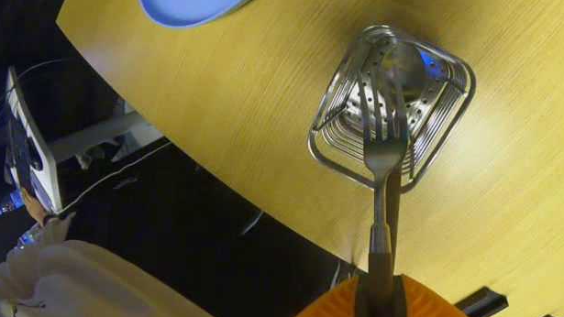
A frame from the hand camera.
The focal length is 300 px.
How far away from the viewer does the surface at x=496, y=311 sit? Use centimetres.
About 25.0 centimeters.
how about the surface at x=547, y=145, is it farther than 9 centimeters from the camera
Write 1 for yes and 0 for no.
1
If I'm looking through this camera, how far away is the wooden table at x=551, y=97? Use centimetres.
About 17.9 centimeters.
Can you tell me whether the surface at x=203, y=84 or the surface at x=307, y=66 is closer to the camera?
The surface at x=307, y=66.
Figure out whether the surface at x=507, y=121 or the surface at x=286, y=6 is nearer the camera.
The surface at x=507, y=121.
What's the length of the vector from the wooden table at x=551, y=97 to the surface at x=203, y=84? Use centimetres.
About 34.3 centimeters.
What distance is there between the surface at x=307, y=66 and the surface at x=547, y=145? Use centimetres.
About 23.8 centimeters.
Compute the depth of the surface at x=528, y=241 in camera coordinates. Use centimetres.
About 22.6 centimeters.
